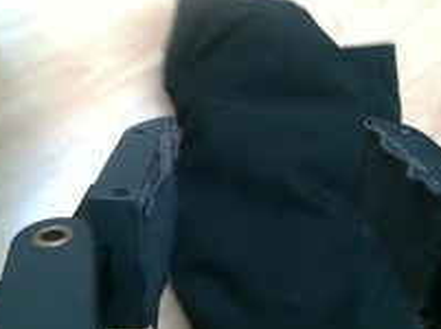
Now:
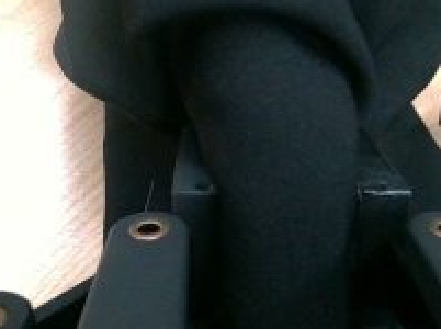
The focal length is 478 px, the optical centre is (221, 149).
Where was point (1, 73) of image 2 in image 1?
hidden
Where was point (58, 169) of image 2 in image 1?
hidden
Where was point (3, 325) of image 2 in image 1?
on the gripper
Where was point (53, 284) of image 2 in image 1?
hidden
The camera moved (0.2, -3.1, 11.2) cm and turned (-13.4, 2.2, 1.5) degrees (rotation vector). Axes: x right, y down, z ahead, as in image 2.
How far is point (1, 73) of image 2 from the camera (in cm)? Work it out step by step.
Same point in image 1: hidden, so can't triangulate
Depth by eye ≈ 14.4 cm
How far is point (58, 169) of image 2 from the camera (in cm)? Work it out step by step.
Same point in image 1: hidden, so can't triangulate
Depth by eye ≈ 14.2 cm
